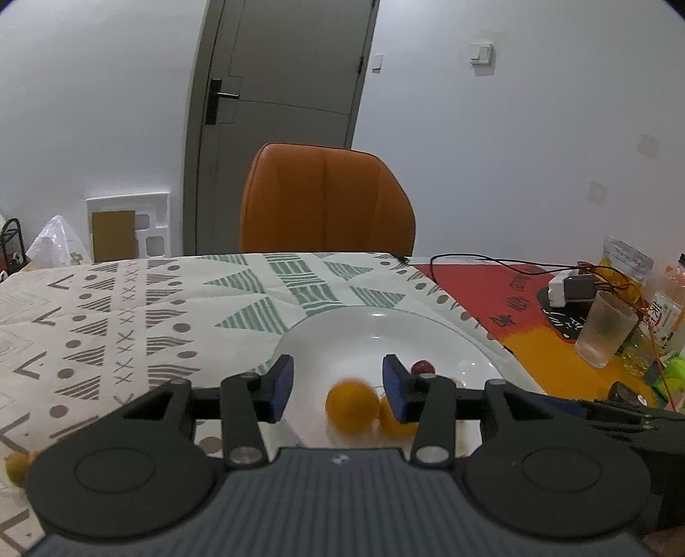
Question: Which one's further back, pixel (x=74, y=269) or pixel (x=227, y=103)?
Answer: Pixel (x=227, y=103)

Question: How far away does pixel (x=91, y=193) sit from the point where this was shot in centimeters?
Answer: 118.2 centimetres

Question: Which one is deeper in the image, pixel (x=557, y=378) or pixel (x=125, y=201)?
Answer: Pixel (x=125, y=201)

